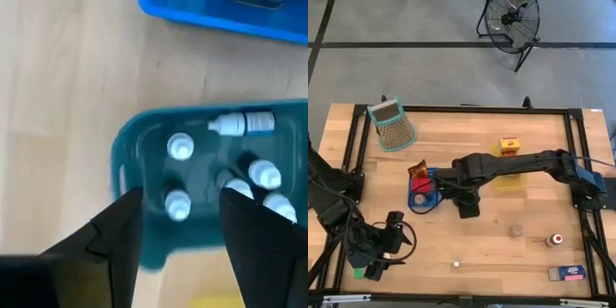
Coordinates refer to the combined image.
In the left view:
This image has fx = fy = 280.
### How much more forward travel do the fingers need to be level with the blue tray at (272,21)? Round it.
5 inches

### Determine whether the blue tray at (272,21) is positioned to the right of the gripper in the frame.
Yes

